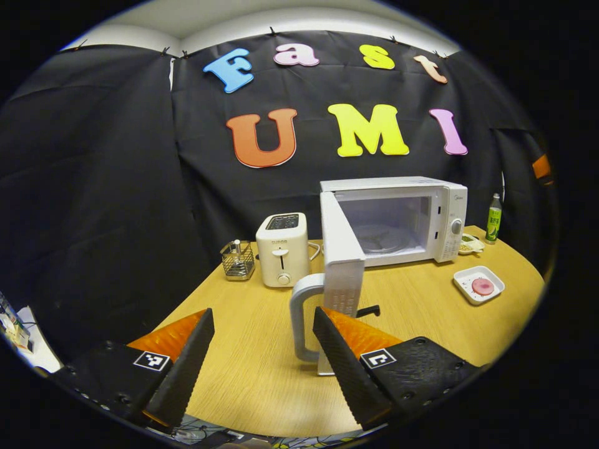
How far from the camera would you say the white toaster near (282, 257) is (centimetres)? approximately 45.7 cm
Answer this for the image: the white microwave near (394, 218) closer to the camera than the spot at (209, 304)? no
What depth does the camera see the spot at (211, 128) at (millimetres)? approximately 762 mm
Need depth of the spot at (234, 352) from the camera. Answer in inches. approximately 11.0 in
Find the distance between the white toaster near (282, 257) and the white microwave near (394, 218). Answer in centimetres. approximately 44.7 cm
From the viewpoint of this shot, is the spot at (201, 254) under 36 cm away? no
